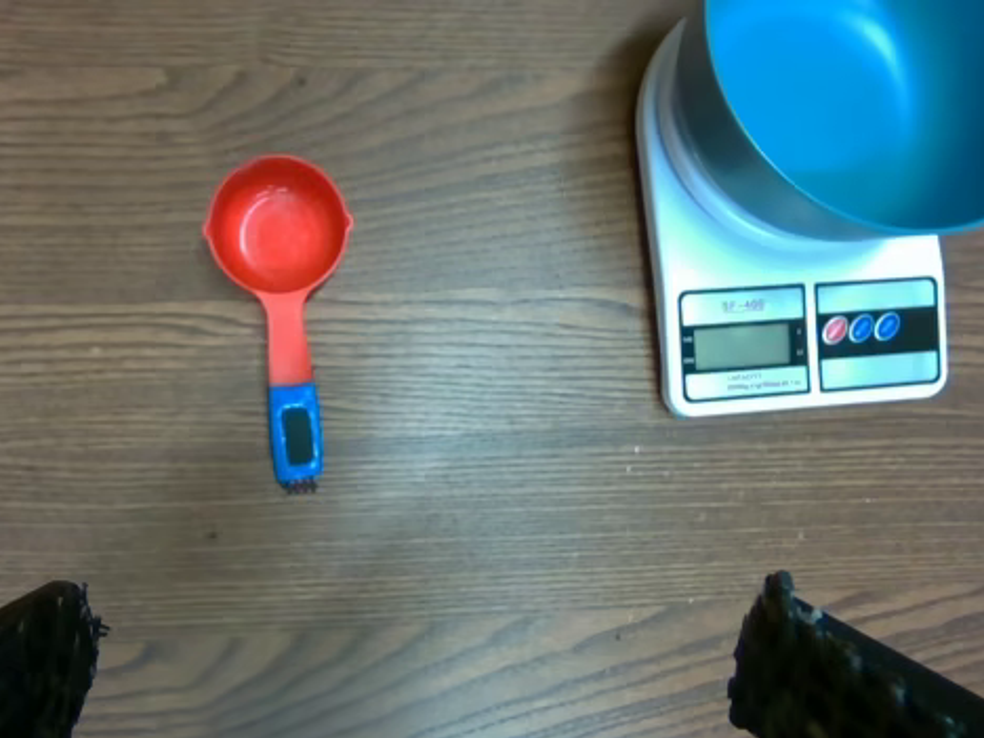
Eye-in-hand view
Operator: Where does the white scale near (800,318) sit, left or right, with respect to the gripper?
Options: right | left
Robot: right
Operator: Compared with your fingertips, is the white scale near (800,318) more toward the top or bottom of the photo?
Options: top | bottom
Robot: top
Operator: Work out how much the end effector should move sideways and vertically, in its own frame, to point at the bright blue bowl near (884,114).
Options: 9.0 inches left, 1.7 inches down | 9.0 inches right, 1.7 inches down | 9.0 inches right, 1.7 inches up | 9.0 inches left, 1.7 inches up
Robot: 9.0 inches right, 1.7 inches up
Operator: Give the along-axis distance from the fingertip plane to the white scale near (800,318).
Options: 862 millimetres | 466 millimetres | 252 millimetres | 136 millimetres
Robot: 252 millimetres
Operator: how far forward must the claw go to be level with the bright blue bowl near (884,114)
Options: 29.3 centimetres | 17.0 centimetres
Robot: 29.3 centimetres
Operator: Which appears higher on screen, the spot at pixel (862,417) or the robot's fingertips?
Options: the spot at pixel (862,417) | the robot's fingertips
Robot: the spot at pixel (862,417)
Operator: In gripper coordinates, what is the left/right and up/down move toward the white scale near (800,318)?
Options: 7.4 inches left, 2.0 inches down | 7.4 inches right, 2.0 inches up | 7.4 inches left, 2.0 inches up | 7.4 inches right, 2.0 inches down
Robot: 7.4 inches right, 2.0 inches down
